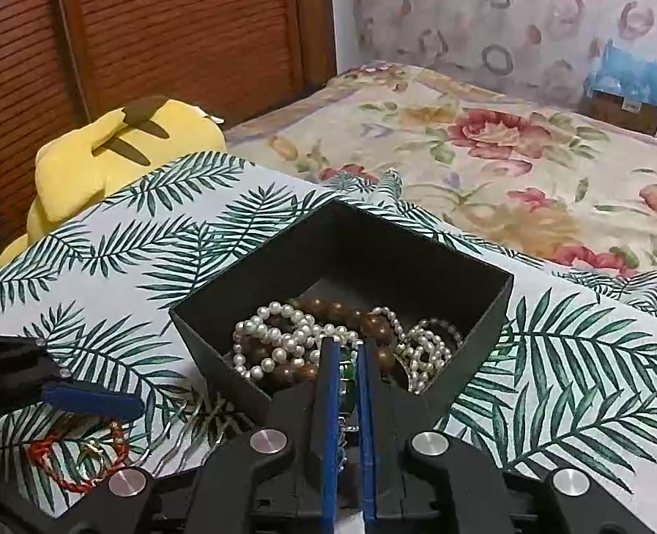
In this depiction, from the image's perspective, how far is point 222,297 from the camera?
0.248 metres

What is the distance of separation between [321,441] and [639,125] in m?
1.841

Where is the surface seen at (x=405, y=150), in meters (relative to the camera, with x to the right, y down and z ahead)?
(0.181, -0.274, 1.032)

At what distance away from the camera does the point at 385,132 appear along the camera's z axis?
1108mm

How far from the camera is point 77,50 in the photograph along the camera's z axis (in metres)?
0.753

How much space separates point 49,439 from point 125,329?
0.319ft

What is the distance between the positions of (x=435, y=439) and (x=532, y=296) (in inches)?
8.94

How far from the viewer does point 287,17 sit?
4.007 ft

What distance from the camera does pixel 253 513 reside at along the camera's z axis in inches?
2.66

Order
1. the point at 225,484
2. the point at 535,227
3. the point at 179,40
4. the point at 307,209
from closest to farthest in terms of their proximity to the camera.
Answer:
the point at 225,484, the point at 307,209, the point at 535,227, the point at 179,40

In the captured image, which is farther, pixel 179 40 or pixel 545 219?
pixel 179 40

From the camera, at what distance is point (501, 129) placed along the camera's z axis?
109.6 centimetres

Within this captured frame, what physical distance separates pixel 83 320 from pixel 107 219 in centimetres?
14.1

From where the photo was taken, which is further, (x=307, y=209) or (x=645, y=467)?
(x=307, y=209)

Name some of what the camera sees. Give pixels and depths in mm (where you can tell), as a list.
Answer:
- yellow plush toy (116,159): 684 mm
- floral bedspread (534,181): 903 mm
- black box (351,254): 291 mm
- green-stone necklace (347,371)

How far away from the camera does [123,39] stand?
835 mm

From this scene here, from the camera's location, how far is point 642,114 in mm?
1353

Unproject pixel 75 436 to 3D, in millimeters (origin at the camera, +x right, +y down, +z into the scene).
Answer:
(-153, 104, 228)
